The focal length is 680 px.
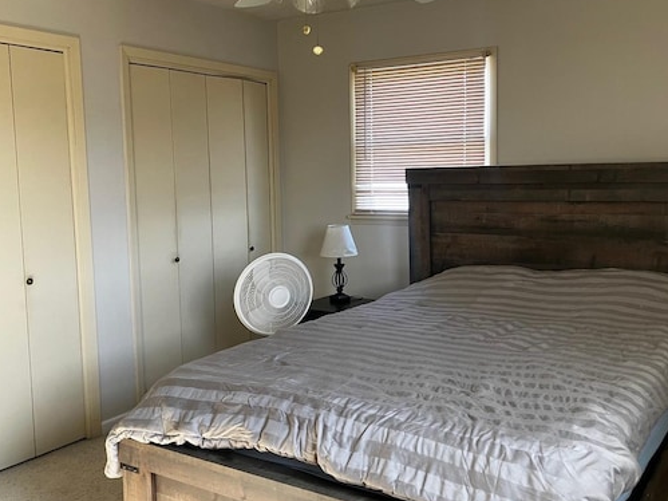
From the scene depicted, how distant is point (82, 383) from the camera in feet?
11.8

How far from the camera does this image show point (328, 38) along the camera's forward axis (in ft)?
14.7

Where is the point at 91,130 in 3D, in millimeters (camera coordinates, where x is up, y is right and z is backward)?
(626, -1266, -3585)

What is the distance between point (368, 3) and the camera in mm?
4221

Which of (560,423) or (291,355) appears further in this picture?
(291,355)

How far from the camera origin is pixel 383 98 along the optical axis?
4.33 meters

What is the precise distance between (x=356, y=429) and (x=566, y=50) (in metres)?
2.64

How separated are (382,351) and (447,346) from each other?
0.27 meters

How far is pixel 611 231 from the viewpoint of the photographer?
136 inches

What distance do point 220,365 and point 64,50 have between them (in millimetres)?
1951

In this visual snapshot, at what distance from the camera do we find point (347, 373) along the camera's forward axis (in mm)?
2315

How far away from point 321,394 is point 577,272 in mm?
1827

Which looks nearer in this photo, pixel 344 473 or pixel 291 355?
pixel 344 473

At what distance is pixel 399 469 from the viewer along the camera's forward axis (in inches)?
69.8

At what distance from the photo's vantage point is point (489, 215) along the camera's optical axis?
3818 millimetres

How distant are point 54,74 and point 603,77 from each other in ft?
9.23

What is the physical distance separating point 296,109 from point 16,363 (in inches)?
95.5

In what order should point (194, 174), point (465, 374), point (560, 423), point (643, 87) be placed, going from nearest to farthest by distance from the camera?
point (560, 423)
point (465, 374)
point (643, 87)
point (194, 174)

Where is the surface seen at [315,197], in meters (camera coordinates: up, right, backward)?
(0.36, -0.13, -4.69)

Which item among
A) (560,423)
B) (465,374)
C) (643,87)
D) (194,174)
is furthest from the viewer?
(194,174)

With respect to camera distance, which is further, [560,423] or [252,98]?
[252,98]

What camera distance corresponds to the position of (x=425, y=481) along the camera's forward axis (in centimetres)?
173

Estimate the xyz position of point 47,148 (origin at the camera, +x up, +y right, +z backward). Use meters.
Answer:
(0.51, -1.41, -3.39)
